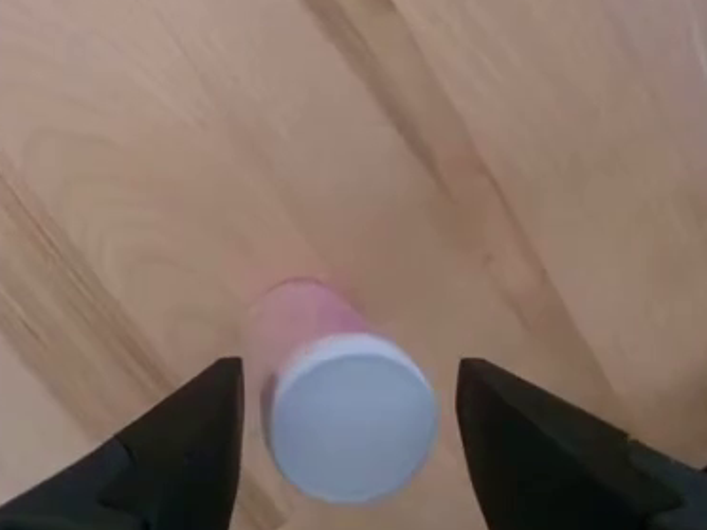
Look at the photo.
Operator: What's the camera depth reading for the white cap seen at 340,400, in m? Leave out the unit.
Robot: 0.092
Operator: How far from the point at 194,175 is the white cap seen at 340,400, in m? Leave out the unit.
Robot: 0.073
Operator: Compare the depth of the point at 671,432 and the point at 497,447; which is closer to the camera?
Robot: point at 497,447
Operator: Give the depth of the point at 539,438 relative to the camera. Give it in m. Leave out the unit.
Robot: 0.079
